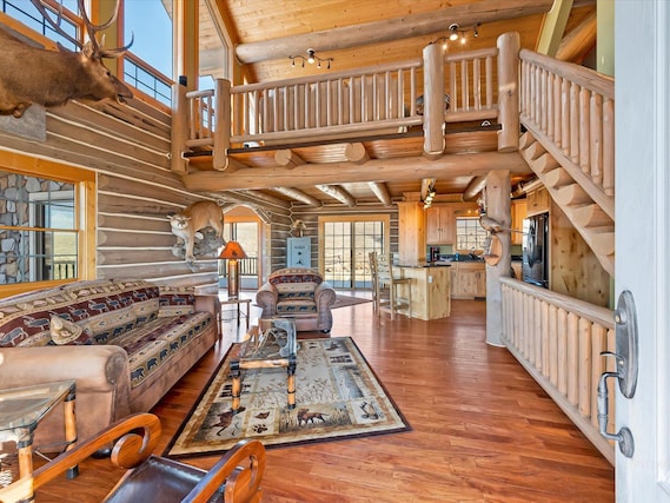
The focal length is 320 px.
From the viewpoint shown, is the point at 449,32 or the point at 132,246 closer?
the point at 132,246

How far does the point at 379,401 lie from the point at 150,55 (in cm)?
493

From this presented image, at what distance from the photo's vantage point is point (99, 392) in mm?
1855

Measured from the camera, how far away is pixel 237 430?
2.14 meters

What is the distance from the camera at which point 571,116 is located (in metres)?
2.15

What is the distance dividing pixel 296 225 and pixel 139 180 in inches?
199

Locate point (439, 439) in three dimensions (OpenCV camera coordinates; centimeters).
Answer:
(67, 119, 199)

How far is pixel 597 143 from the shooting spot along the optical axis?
1.87 meters

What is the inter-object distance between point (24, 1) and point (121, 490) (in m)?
3.86

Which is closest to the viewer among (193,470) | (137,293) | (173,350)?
(193,470)

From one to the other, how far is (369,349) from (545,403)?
70.0 inches

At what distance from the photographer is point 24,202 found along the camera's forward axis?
287 centimetres

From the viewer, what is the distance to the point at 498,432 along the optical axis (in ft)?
6.71

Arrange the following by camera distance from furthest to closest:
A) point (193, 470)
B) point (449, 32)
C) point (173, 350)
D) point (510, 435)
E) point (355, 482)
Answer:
point (449, 32), point (173, 350), point (510, 435), point (355, 482), point (193, 470)

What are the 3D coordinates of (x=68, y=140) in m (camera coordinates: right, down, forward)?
(-2.55, -1.06, 3.12)

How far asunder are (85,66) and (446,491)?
4.07 metres

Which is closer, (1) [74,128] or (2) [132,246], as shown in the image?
(1) [74,128]

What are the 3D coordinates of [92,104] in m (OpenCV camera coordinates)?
(-2.49, -1.52, 3.34)

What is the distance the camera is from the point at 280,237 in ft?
27.5

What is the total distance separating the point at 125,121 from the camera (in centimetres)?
376

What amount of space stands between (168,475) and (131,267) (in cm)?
322

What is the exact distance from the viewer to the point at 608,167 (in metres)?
1.75
